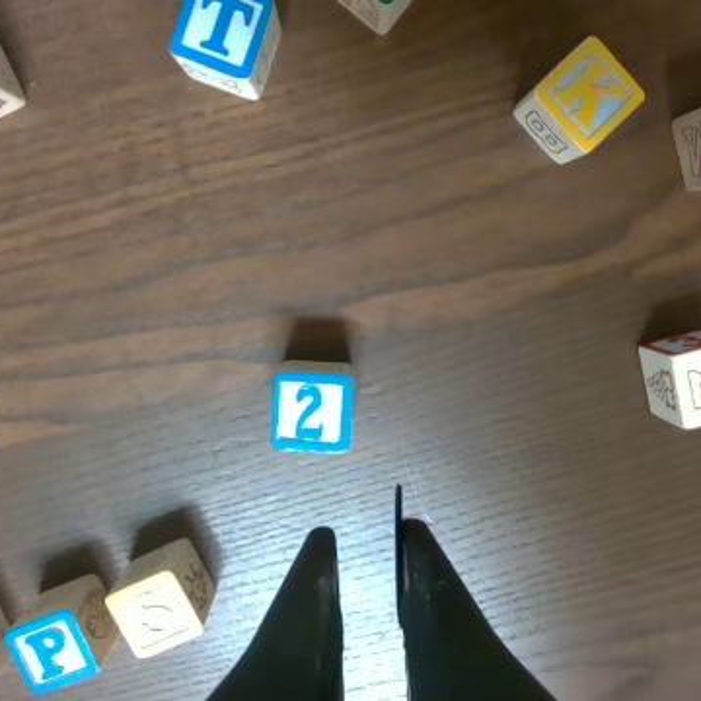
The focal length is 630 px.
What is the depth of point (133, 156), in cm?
25.3
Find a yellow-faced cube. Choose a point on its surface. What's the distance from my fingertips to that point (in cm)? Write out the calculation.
Where the fingertips would meet: at (352, 579), depth ≈ 9.5 cm
Yellow-faced cube: at (569, 113), depth ≈ 22.5 cm
Ahead = object depth - fingertip depth = 22.5 - 9.5 = 13.0 cm
Right of the fingertips ≈ 7.7 cm
Down from the fingertips ≈ -11.8 cm
Total distance = √(ahead² + right² + down²) = √(13.0² + 7.7² + (-11.8)²) = 19.2 cm
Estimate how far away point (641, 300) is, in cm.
26.5
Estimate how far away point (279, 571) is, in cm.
27.9
